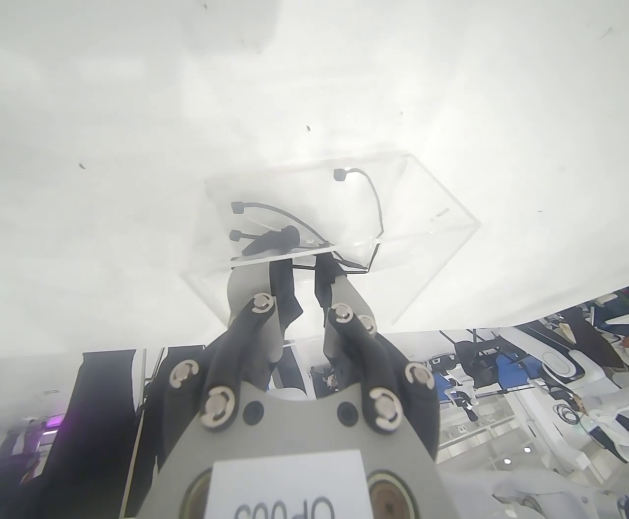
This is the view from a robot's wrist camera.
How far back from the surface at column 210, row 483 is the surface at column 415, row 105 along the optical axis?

30 mm

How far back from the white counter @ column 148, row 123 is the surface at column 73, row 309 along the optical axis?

69 mm

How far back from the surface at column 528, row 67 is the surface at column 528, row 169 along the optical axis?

39 mm

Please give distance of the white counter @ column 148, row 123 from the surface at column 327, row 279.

92 mm

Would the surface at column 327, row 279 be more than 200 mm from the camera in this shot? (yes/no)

No

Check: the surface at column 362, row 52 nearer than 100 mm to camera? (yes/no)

Yes

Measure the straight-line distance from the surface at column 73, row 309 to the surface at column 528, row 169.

275 mm

